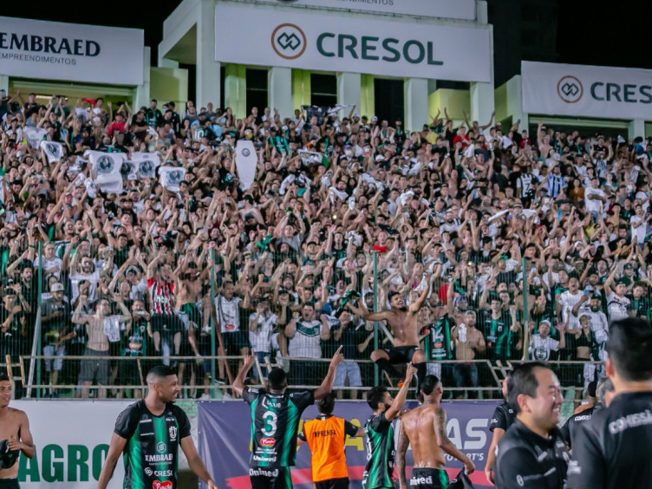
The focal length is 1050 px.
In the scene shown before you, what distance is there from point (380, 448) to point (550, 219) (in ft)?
39.2

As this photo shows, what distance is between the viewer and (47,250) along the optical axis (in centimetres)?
1624

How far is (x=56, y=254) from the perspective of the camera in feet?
53.9

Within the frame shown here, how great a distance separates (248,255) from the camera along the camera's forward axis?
659 inches

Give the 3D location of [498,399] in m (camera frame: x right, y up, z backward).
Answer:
(2.84, -2.55, -17.29)

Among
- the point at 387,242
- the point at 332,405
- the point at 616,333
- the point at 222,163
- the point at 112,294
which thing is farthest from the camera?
the point at 222,163

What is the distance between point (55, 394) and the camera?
15753 mm

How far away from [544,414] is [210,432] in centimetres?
1016

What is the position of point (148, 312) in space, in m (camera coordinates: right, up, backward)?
(-2.73, -1.05, -16.21)

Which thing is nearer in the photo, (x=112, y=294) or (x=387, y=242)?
(x=112, y=294)

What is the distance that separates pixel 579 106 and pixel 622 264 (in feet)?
54.5

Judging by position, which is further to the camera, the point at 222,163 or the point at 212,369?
the point at 222,163

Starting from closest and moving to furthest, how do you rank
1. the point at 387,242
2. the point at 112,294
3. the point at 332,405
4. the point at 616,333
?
the point at 616,333 → the point at 332,405 → the point at 112,294 → the point at 387,242

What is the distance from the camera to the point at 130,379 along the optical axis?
16041mm

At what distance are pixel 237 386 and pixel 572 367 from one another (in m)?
7.46

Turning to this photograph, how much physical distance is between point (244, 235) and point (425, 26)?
15507 mm

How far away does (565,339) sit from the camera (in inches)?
706

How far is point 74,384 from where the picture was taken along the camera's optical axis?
15822mm

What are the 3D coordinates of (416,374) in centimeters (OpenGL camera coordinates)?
(139, -200, -1608)

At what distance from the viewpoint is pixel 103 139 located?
933 inches

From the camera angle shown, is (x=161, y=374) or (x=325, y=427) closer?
(x=161, y=374)

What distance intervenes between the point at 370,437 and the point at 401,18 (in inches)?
853

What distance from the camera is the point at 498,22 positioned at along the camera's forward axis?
70.1m
